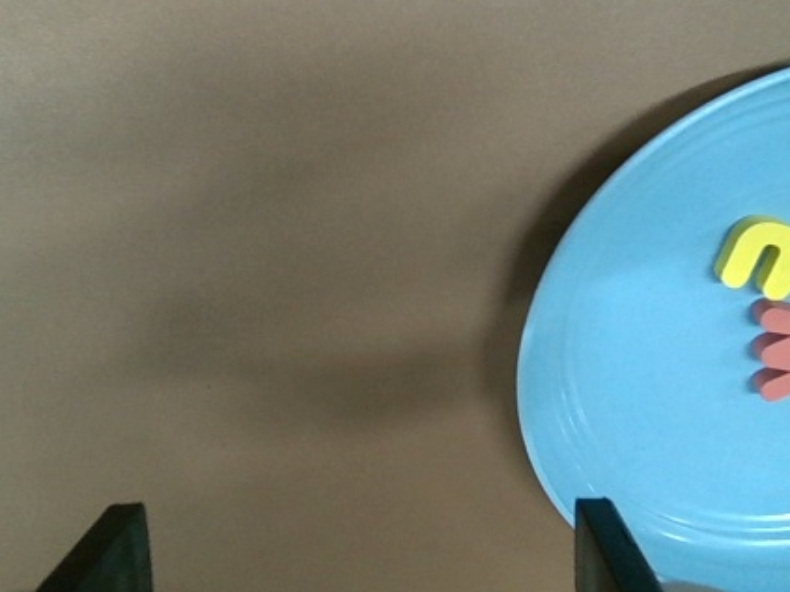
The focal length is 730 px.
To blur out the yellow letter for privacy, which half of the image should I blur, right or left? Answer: right
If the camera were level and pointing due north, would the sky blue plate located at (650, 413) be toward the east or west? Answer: east
